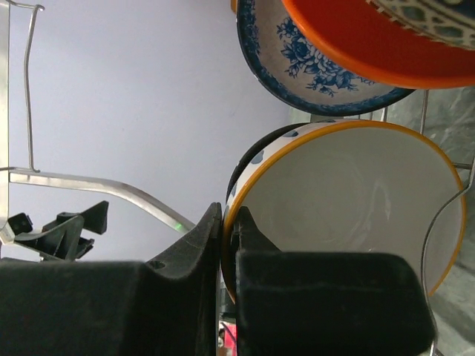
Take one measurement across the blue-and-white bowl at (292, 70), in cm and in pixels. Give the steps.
Actual span ≈ 9.5 cm
Edge pixels: (237, 20), (370, 111)
Span in pixels = √((370 − 237)² + (111 − 20)²) = 161 px
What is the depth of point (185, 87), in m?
0.785
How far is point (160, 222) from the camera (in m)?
0.904
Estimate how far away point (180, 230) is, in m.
0.275
